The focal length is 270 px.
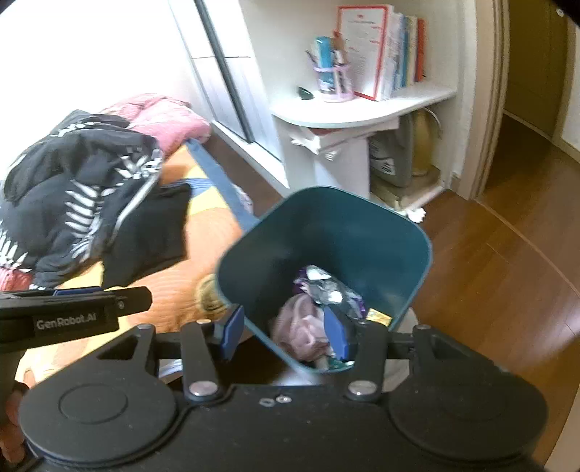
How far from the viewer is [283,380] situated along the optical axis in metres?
0.646

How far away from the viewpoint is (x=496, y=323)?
22.52 inches

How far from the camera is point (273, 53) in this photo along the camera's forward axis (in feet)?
1.885

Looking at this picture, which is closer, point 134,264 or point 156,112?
point 134,264

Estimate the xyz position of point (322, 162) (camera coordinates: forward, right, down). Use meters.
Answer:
(0.750, 0.106, -0.249)

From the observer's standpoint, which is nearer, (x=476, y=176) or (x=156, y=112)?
(x=476, y=176)

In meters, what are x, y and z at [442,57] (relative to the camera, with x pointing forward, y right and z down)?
(0.557, 0.470, -0.572)

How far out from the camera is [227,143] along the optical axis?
146.1 centimetres

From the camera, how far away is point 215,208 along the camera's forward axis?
19.29 inches

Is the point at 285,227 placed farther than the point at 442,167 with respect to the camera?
No

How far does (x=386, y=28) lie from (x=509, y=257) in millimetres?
780

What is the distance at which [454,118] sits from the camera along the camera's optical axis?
690 millimetres

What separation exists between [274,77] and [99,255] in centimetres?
61.9

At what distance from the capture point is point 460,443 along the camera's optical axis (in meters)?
0.034

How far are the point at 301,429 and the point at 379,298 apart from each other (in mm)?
456

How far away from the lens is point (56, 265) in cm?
47.1

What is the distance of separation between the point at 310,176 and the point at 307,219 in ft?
1.674

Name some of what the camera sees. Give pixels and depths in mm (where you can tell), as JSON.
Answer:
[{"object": "pink blanket", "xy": [163, 119]}, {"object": "doorway", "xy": [525, 127]}, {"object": "pinkish wad", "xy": [301, 326], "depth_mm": 409}]
